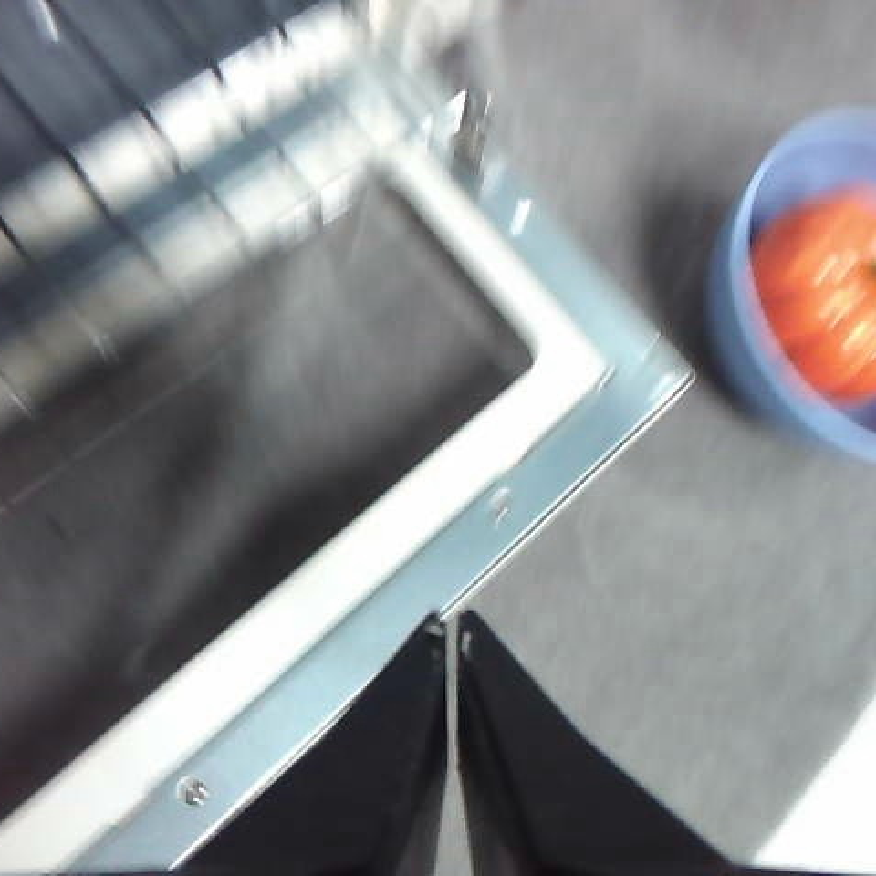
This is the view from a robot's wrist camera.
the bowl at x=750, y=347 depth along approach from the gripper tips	18.6 centimeters.
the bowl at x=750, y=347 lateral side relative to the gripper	Right.
